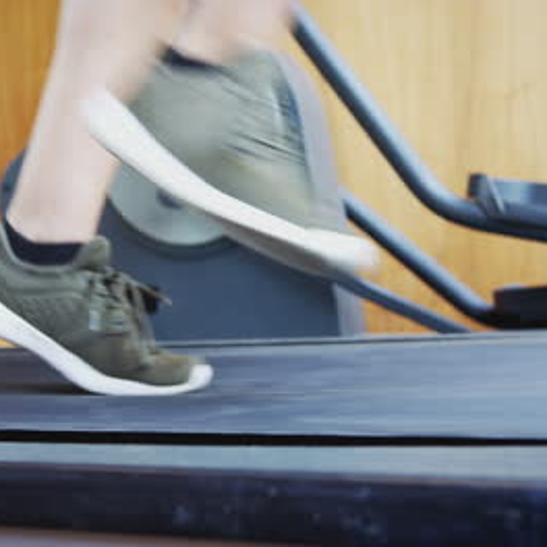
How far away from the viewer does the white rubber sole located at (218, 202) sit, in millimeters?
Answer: 1192mm
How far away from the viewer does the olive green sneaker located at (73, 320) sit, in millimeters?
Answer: 1287mm
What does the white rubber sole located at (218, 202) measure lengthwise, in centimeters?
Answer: 29.6cm
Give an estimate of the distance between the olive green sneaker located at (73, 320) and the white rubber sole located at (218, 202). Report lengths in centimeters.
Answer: 20.4cm
